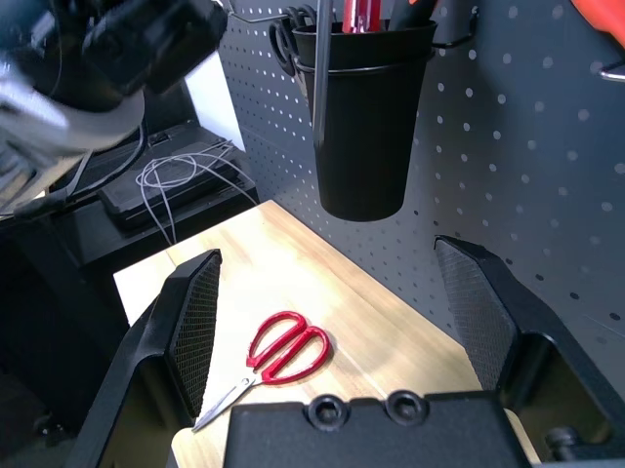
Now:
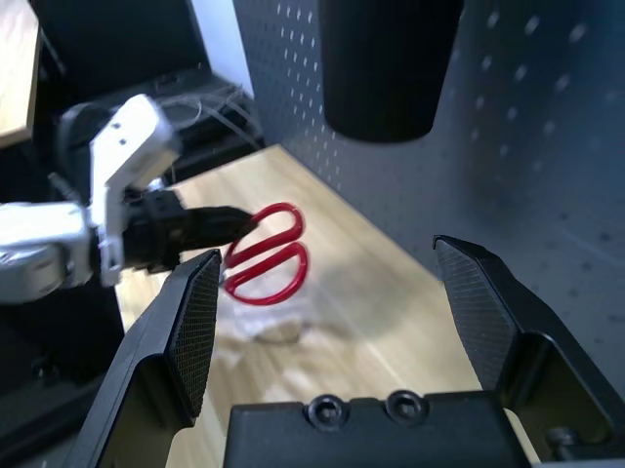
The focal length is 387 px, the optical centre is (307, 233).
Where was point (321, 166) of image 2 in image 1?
[312, 219]
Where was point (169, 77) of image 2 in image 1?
[161, 135]
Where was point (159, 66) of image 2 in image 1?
[151, 125]
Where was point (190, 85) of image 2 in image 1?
[182, 143]
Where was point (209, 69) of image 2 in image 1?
[198, 125]
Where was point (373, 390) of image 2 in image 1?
hidden
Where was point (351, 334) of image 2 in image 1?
[347, 366]
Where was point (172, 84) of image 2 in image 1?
[164, 142]
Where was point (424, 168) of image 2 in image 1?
[400, 222]
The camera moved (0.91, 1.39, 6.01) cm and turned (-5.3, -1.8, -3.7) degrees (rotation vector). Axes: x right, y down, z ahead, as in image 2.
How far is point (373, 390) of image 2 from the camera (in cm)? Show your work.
Same point in image 1: hidden, so can't triangulate
Depth by eye ≈ 29.3 cm
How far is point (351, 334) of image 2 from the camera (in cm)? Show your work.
Same point in image 1: (347, 366)
Lens distortion: small
Corrected for the turn = (347, 366) rotated by (5.3, 1.8, 3.7) degrees = (351, 330)
Parallax in y = 330 - 334 = -4 px, too small to triangulate
Depth by eye ≈ 33.0 cm
